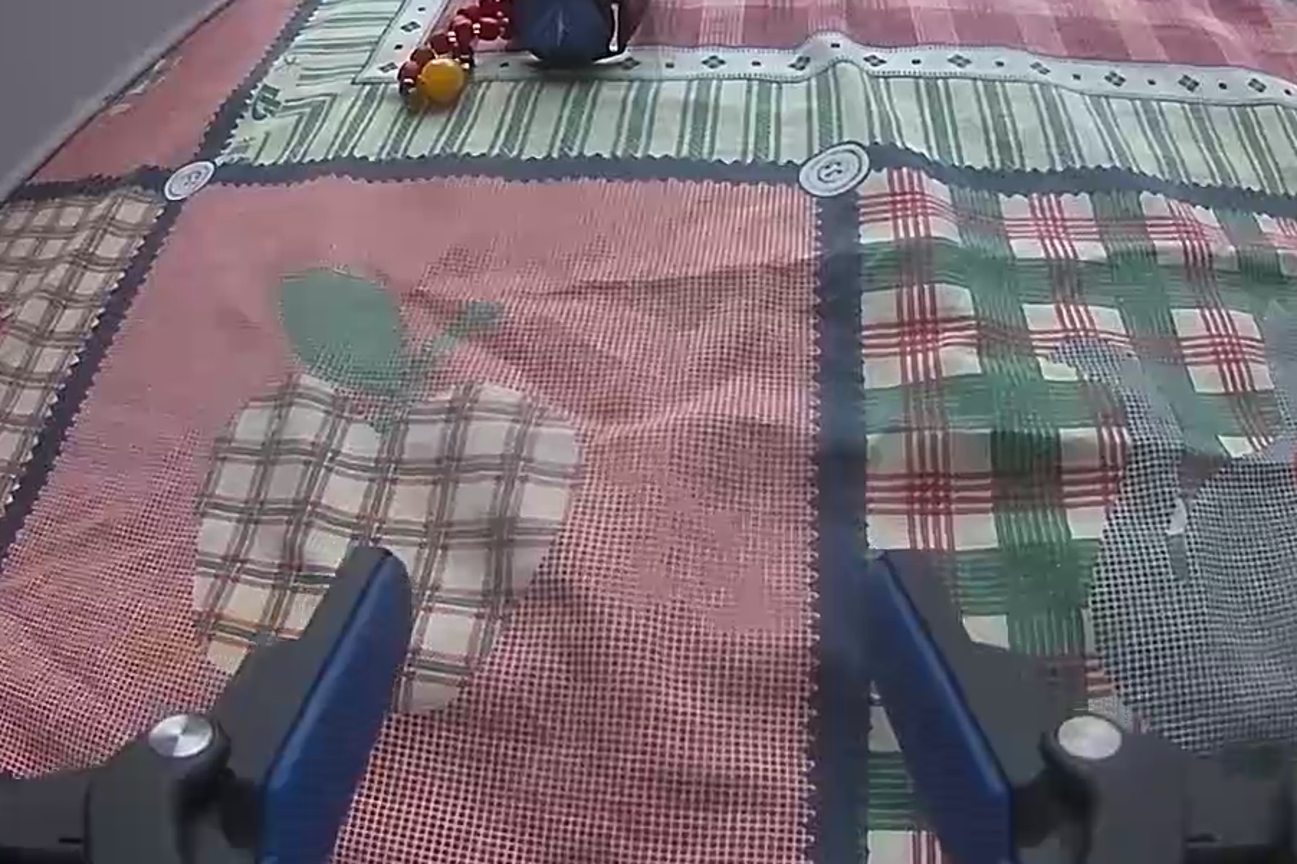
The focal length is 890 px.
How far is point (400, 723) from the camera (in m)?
0.180
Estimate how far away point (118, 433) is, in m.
0.243
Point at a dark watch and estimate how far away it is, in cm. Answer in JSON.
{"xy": [585, 7], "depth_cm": 31.6}
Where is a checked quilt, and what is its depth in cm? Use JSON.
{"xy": [1105, 222], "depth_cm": 25.7}
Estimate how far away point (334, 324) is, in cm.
26.3
